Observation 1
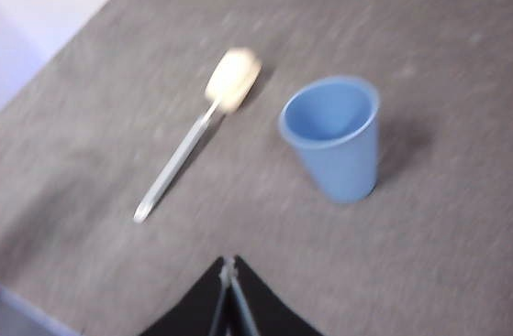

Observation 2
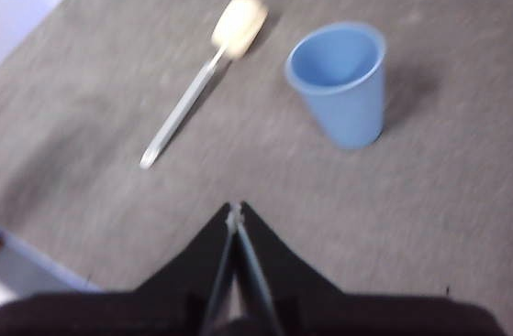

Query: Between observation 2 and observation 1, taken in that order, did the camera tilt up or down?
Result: up
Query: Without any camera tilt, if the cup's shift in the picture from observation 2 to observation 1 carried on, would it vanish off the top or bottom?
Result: bottom
